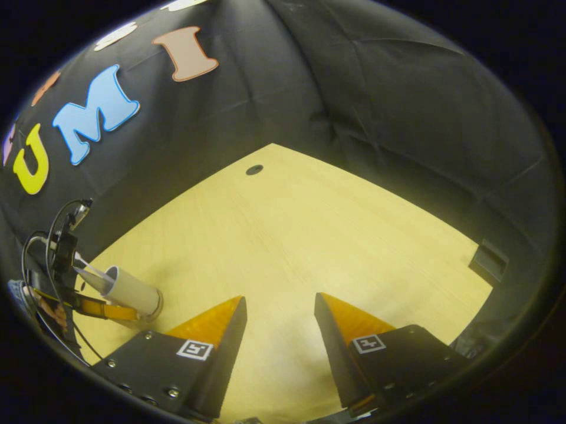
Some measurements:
Operator: The spot at (338, 246) is less than 20cm from camera, true?
1: Yes 2: No
Robot: 2: No
Operator: The spot at (175, 257) is less than 20cm from camera, true?
1: Yes 2: No
Robot: 2: No
Operator: The spot at (122, 286) is less than 8.5cm from camera, true?
1: No 2: Yes
Robot: 1: No
Operator: The spot at (312, 131) is less than 52cm from camera, true?
1: No 2: Yes
Robot: 1: No
